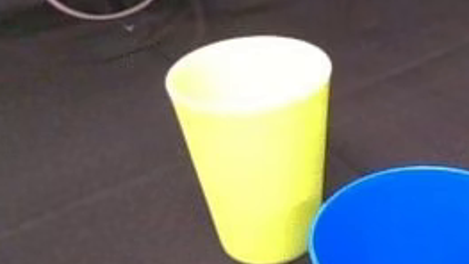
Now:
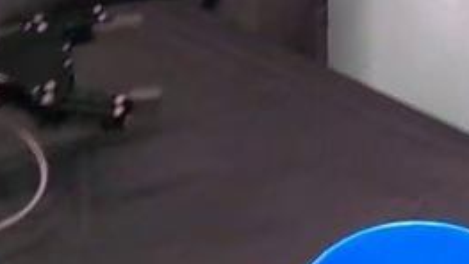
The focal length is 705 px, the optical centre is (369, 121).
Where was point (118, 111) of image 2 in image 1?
out of view
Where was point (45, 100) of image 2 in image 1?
out of view
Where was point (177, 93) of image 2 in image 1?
out of view
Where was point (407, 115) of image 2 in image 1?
out of view
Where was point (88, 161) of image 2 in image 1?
out of view
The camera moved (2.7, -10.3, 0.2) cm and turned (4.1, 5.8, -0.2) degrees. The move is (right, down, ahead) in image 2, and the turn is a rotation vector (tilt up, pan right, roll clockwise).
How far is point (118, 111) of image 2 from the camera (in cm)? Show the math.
Match in image 1: out of view, so can't triangulate
Depth by eye: about 44.1 cm
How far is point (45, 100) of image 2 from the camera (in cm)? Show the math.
Match in image 1: out of view, so can't triangulate
Depth by eye: about 42.7 cm
